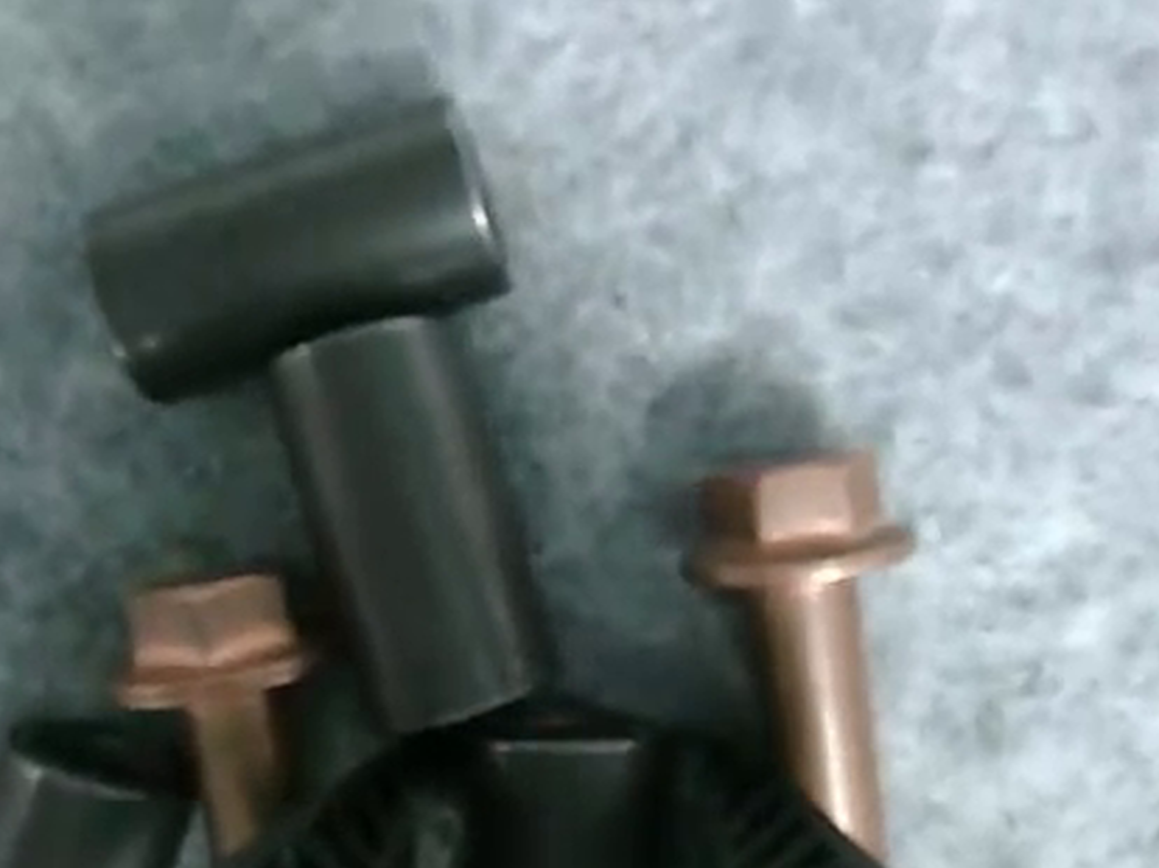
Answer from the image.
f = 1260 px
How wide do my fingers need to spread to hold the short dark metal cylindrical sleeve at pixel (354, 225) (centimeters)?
1.6 centimetres
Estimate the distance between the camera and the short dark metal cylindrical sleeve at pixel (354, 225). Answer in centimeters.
10.4 centimetres
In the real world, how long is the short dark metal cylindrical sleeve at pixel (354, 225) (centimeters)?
3.3 centimetres
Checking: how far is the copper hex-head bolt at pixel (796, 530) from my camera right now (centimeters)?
10.6 centimetres
